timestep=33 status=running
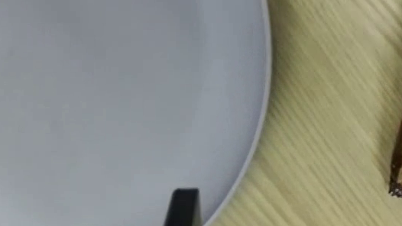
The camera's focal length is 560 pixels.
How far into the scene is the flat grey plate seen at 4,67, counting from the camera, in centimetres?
28.1 centimeters

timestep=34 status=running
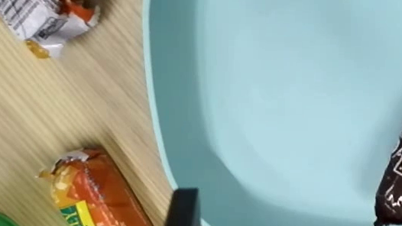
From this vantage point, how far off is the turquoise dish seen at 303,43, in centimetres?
26.8 centimeters

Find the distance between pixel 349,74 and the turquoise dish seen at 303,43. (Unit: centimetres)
2.7 centimeters

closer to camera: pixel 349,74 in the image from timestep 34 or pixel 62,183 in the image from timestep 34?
Pixel 349,74 in the image from timestep 34

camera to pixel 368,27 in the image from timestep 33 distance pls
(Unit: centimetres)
25.5 centimeters

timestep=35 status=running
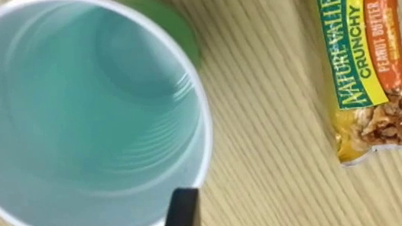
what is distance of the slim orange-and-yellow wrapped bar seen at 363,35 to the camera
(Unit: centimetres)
26.3 centimeters

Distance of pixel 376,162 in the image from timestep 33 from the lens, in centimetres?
27.4 centimeters

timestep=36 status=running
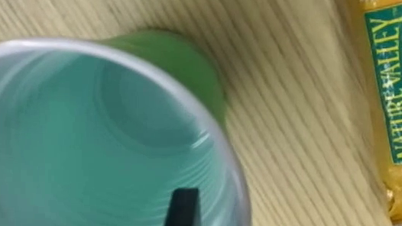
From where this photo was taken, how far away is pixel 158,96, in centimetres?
25.6 centimeters

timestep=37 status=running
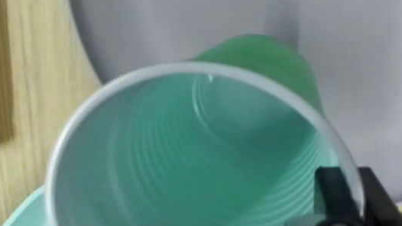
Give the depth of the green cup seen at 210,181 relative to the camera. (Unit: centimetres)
23.5 centimeters

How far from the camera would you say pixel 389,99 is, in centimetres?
29.0 centimeters

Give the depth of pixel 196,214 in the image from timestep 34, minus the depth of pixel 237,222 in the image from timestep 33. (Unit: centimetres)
-15.4 centimeters

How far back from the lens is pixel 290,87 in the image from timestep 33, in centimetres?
26.9 centimeters

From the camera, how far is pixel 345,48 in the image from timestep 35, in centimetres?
26.5 centimeters

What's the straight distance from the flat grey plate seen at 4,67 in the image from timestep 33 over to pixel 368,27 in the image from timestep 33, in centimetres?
17.5 centimeters

